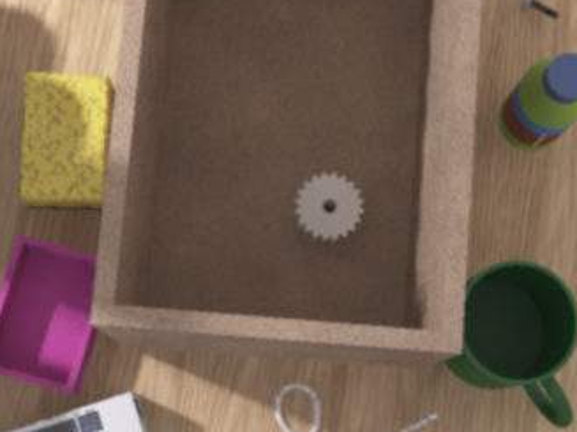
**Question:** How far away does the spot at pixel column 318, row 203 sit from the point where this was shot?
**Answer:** about 76.5 centimeters

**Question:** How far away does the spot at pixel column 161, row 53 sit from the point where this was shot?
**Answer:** about 73.8 centimeters

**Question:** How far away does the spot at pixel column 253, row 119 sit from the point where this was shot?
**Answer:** about 79.6 centimeters

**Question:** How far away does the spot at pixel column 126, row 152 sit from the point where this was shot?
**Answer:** about 61.7 centimeters

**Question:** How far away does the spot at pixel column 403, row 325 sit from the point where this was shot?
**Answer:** about 77.2 centimeters

